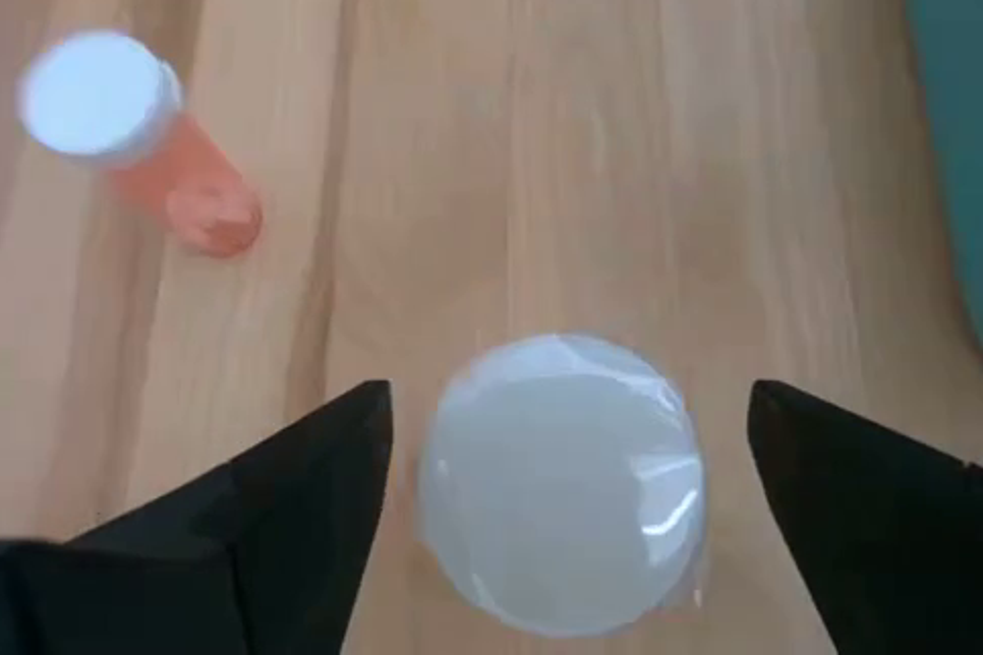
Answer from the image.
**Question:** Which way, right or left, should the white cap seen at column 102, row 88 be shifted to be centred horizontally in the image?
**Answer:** right

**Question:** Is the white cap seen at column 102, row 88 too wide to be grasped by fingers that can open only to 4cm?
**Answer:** no

